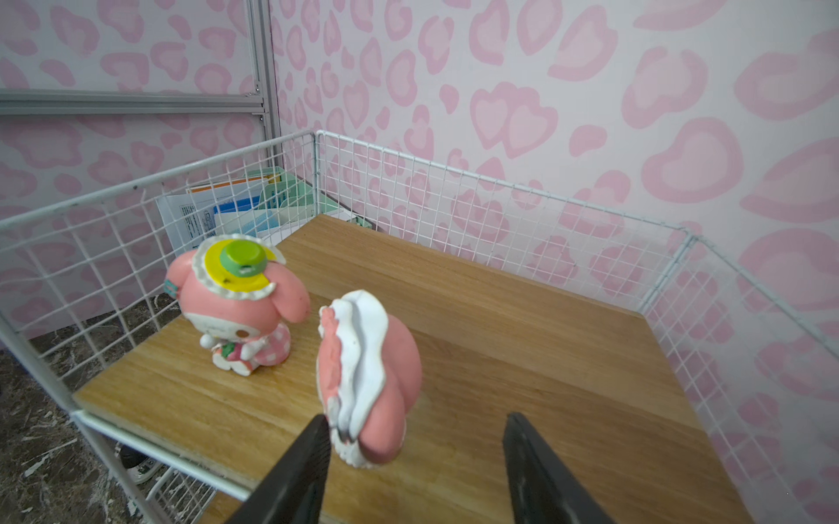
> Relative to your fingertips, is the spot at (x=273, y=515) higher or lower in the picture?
In the picture, the spot at (x=273, y=515) appears lower than the fingertips.
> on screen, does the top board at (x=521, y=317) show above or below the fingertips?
The top board at (x=521, y=317) appears above the fingertips in the photo.
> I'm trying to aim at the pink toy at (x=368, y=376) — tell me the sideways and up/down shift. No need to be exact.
Jog 2cm to the left and 2cm up.
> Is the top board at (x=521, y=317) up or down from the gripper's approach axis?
In the gripper frame, pointing straight at the top board at (x=521, y=317) requires the gripper to move down.
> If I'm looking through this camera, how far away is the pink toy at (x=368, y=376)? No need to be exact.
Maybe 9cm.
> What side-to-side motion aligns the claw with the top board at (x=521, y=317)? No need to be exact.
Roughly 7cm to the right for the top board at (x=521, y=317).
